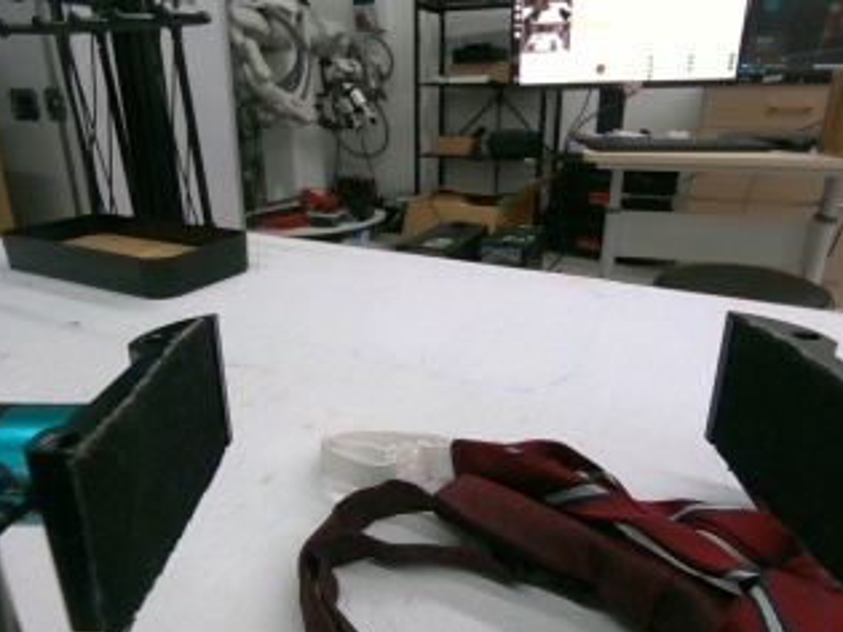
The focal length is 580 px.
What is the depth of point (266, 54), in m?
2.859
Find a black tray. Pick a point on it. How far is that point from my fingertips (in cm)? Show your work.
Where the fingertips would meet: pixel (453, 353), depth ≈ 11.2 cm
Black tray: pixel (124, 261), depth ≈ 40.7 cm
Forward = object depth − fingertip depth = 40.7 − 11.2 = 29.5 cm
Right of the fingertips ≈ -20.8 cm
Down from the fingertips ≈ -4.7 cm
Total distance = √(forward² + right² + down²) = √(29.5² + (-20.8)² + (-4.7)²) = 36.4 cm
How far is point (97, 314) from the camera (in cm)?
38.3
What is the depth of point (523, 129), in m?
3.136
